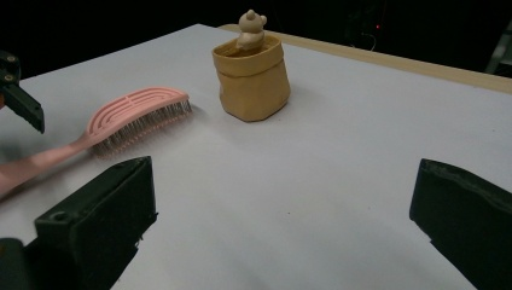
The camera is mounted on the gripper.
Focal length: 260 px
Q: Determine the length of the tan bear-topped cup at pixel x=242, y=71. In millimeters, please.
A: 116
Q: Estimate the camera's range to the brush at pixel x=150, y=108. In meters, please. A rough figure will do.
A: 0.28
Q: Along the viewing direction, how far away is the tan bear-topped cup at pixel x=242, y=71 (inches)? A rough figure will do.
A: 10
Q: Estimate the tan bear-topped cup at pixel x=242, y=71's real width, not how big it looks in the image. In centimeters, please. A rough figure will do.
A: 7
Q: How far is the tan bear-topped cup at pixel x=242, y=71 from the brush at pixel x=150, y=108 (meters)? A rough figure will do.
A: 0.11
